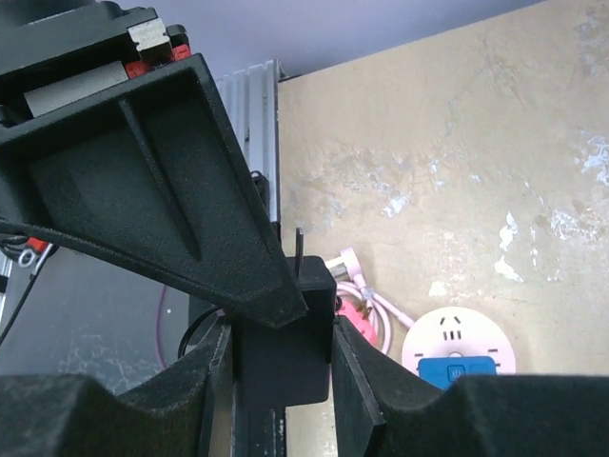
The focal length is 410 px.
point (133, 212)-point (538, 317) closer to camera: Point (133, 212).
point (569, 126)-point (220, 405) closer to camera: Point (220, 405).
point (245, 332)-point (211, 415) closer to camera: Point (211, 415).
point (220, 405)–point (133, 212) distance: 6 centimeters.
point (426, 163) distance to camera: 50 centimeters.
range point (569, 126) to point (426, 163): 15 centimeters.
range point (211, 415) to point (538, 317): 40 centimeters.
